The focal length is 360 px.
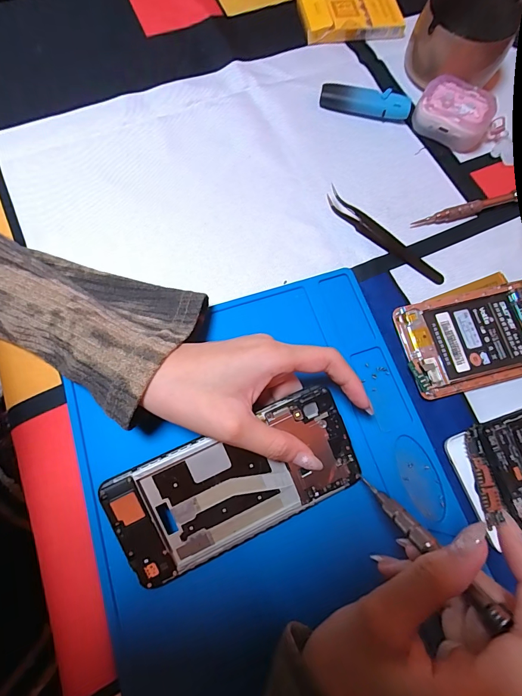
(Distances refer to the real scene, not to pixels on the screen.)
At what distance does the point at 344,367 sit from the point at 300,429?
4.8 centimetres

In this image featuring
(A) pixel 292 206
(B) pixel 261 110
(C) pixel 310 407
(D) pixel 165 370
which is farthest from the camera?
(B) pixel 261 110

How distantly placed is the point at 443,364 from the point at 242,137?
0.258 m

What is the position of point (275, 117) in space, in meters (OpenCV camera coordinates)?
(0.014, -0.216, 0.337)

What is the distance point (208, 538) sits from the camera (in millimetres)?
221

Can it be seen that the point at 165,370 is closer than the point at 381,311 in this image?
Yes

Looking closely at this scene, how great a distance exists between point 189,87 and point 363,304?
27.1cm

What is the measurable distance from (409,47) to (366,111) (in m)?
0.090

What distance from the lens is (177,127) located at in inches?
12.91

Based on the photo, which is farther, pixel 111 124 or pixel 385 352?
pixel 111 124

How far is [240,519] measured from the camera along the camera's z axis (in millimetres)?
225

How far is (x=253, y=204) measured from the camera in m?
0.307

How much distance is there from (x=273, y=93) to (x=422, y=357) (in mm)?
286

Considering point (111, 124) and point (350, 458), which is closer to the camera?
point (350, 458)

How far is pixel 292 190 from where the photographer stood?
0.313 meters

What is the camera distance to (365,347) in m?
0.270

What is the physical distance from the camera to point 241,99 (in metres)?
0.342

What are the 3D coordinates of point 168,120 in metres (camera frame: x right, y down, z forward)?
(-0.085, -0.210, 0.331)

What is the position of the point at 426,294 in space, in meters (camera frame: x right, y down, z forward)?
(0.132, -0.043, 0.287)

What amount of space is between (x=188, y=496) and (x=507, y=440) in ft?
0.694

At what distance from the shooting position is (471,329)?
0.270 metres

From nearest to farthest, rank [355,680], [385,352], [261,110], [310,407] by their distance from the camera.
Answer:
[355,680]
[310,407]
[385,352]
[261,110]

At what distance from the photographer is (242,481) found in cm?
22.4
